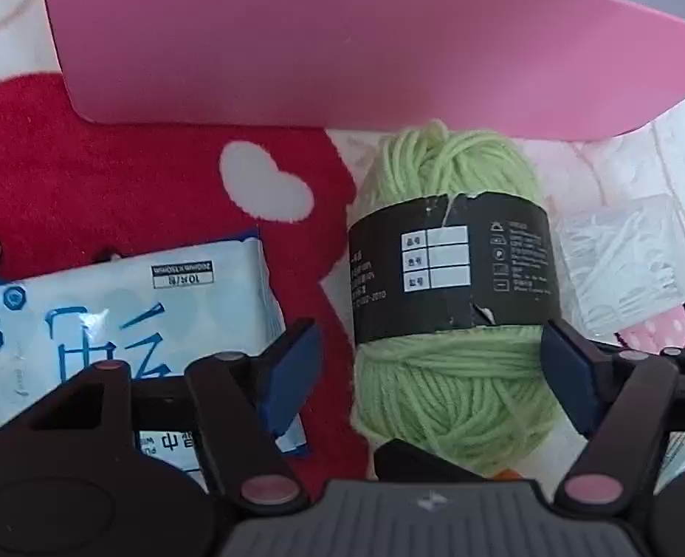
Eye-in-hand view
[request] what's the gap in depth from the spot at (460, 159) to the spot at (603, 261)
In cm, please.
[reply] 9 cm
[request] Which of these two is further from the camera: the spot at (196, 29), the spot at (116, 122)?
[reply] The spot at (116, 122)
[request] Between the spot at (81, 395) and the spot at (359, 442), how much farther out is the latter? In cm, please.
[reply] 11 cm
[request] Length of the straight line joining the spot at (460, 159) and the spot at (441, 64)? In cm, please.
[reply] 7 cm
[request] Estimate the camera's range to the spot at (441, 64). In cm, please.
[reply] 20 cm
